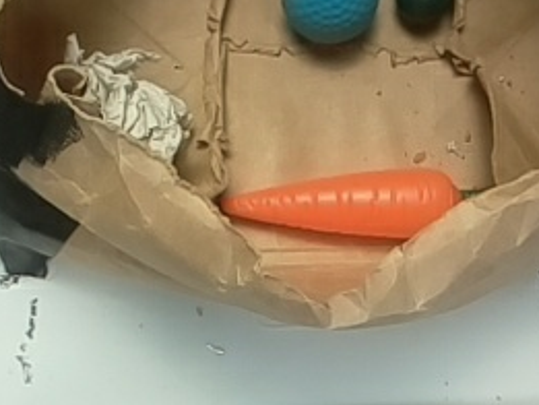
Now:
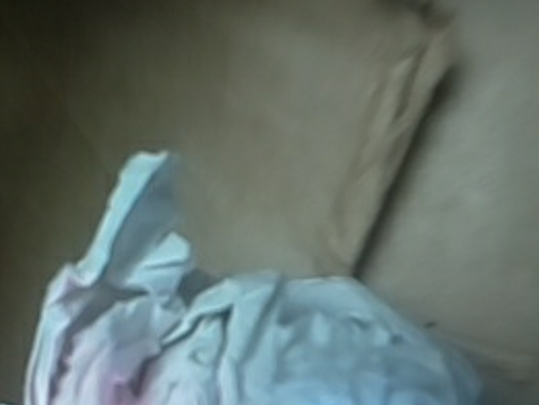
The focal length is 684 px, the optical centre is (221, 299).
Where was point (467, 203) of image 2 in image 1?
[251, 4]
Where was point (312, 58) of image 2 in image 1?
out of view
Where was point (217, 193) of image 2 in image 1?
[168, 11]
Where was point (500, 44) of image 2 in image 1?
out of view
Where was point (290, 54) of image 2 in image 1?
out of view
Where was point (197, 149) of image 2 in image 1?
out of view
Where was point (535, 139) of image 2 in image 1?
out of view
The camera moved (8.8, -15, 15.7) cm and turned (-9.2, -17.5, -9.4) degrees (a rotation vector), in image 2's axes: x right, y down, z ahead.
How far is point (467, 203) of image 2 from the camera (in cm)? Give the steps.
In image 1: (251, 4)
Lens distortion: small
Without the rotation = (251, 4) rotated by (9.2, 17.5, 9.4) degrees = (552, -138)
Disparity in y = -138 - 203 = -341 px
Pixels from centre = -138 - 299 = -437 px
Depth = (focal length × move down - pixels from centre × move ahead) / disparity = (684 × (-15) - (-437) × 15.7) / (-341) = (-10260 - (-6860.9)) / (-341) = -3399.1 / (-341) = 10.0 cm
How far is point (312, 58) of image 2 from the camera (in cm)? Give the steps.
In image 1: out of view, so can't triangulate
Depth ≈ 9.6 cm
